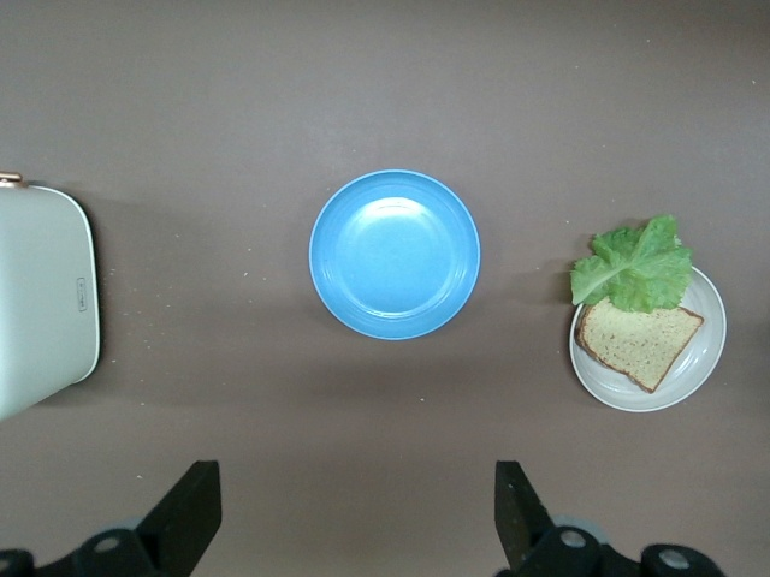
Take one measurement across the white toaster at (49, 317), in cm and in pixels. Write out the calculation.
True span ~ 22.1 cm
Edge pixels: (49, 189), (49, 394)
Span in the image = 394 - 189 = 205 px
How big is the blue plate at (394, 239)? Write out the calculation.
True span ~ 19.9 cm
Edge pixels: (309, 254), (479, 254)
Span in the image = 479 - 309 = 170 px
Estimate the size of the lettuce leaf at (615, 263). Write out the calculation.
True span ~ 14.2 cm
Edge pixels: (575, 263), (691, 263)
Span in the image = 691 - 575 = 116 px
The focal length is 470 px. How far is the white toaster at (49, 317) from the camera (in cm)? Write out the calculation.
Depth = focal length * true span / span in the image = 470 * 22.1 / 205 = 50.7 cm
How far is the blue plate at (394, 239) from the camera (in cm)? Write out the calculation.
Depth = focal length * true span / span in the image = 470 * 19.9 / 170 = 55.0 cm
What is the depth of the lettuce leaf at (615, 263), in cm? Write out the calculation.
Depth = focal length * true span / span in the image = 470 * 14.2 / 116 = 57.5 cm
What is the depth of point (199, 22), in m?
0.513
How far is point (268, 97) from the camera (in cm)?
53.0
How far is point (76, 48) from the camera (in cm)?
51.2
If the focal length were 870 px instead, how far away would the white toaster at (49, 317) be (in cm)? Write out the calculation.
Depth = focal length * true span / span in the image = 870 * 22.1 / 205 = 93.8 cm
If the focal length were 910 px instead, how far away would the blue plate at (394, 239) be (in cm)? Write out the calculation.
Depth = focal length * true span / span in the image = 910 * 19.9 / 170 = 106.5 cm
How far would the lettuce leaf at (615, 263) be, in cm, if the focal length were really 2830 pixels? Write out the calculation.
Depth = focal length * true span / span in the image = 2830 * 14.2 / 116 = 346.4 cm
